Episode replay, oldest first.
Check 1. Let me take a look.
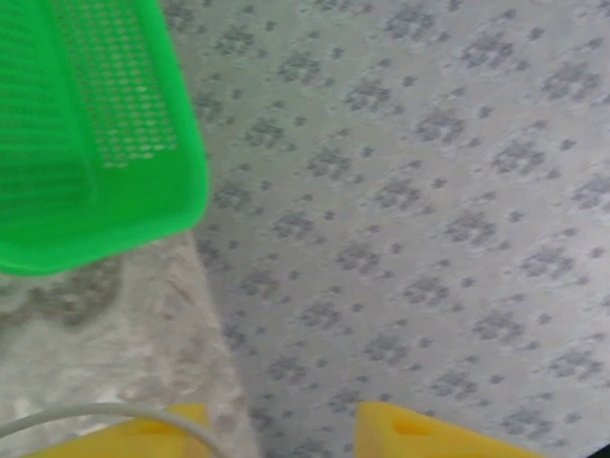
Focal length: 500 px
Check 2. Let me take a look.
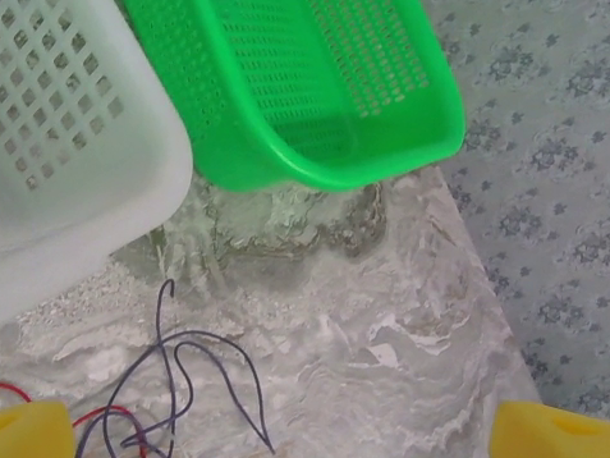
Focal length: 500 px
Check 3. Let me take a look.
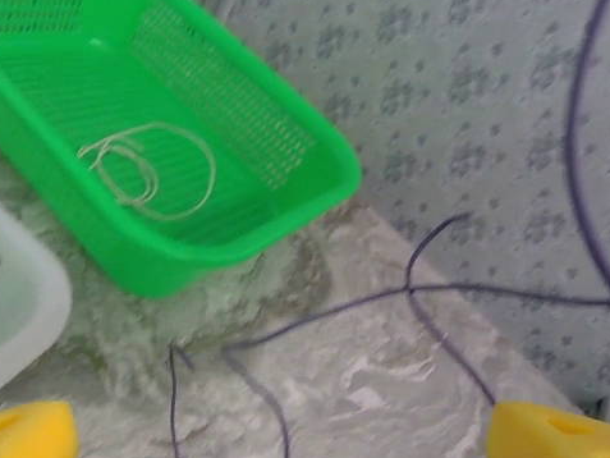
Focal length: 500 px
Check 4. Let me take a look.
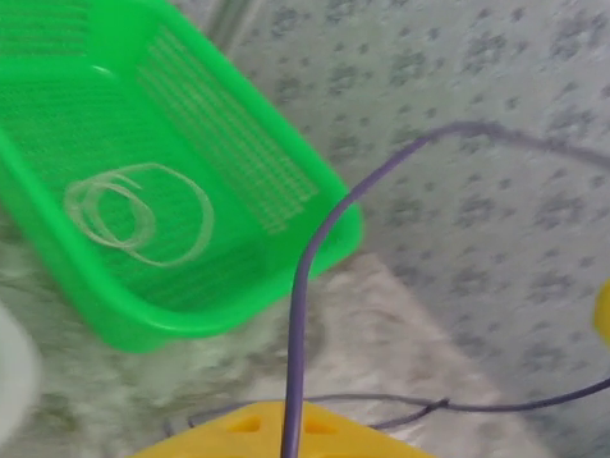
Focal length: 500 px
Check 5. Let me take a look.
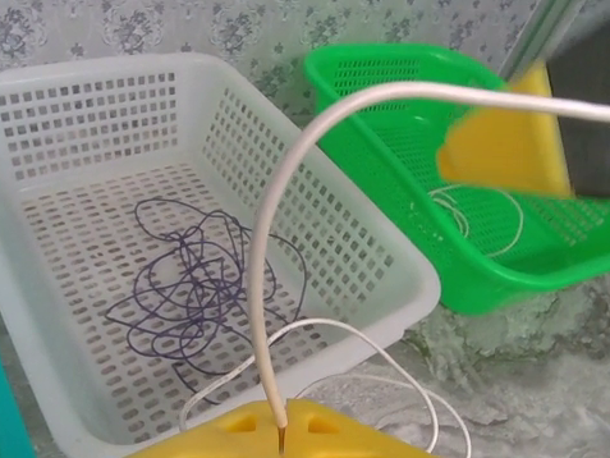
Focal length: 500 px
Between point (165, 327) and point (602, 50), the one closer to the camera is point (602, 50).
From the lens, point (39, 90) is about 416 mm away.
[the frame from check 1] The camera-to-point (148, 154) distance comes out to 420 mm.
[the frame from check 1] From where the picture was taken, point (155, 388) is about 434 mm away.
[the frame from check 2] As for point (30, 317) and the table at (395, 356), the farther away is the table at (395, 356).
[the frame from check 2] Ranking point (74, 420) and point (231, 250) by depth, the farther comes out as point (231, 250).
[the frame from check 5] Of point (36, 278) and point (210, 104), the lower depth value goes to point (36, 278).
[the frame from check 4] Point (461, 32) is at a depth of 553 mm.
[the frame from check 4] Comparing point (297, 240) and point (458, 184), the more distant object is point (458, 184).
